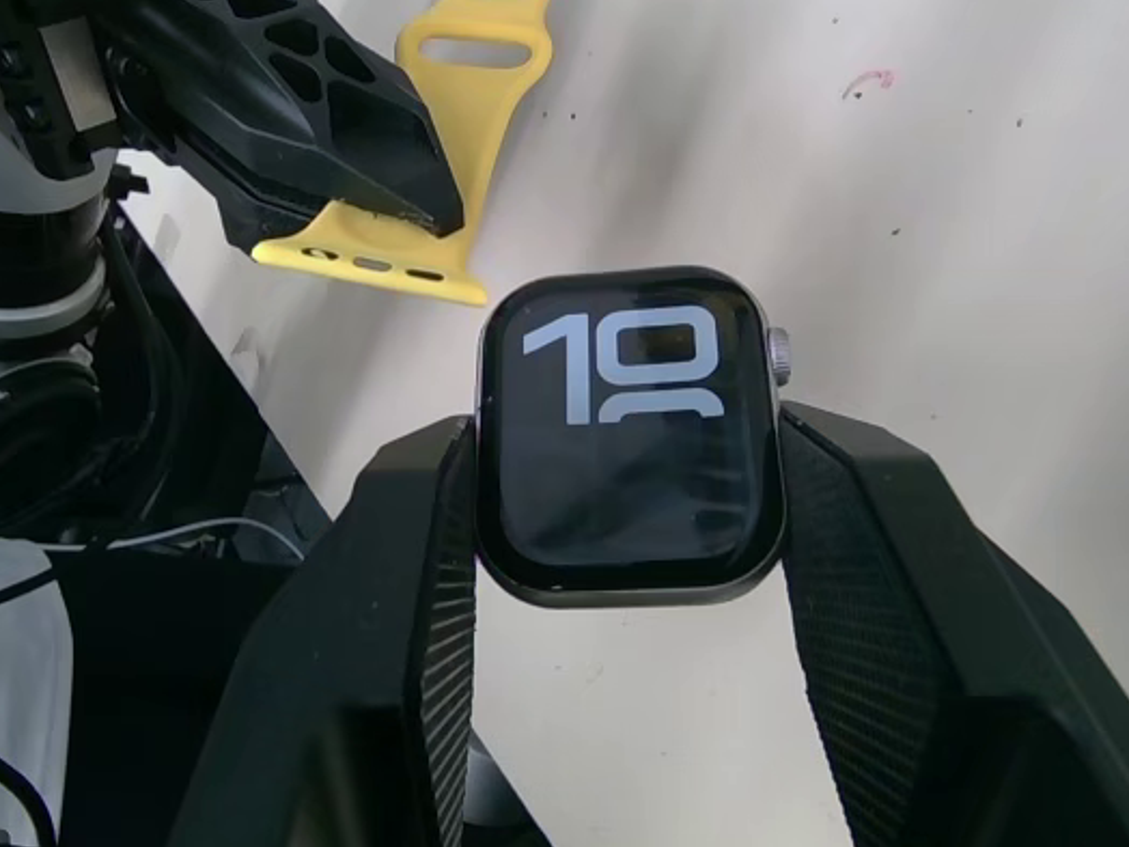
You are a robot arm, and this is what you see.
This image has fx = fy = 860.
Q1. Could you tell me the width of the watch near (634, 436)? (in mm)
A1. 34

